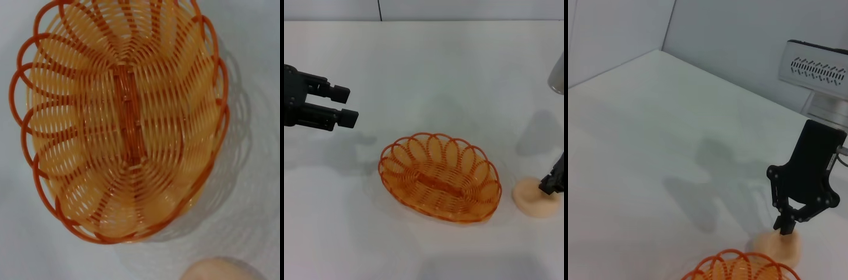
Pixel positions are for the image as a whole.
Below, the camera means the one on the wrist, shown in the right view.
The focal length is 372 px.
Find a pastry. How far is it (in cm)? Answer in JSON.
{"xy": [777, 246], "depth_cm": 46.1}
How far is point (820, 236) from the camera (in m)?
0.542
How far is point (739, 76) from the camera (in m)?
0.917
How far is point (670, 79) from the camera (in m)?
0.822
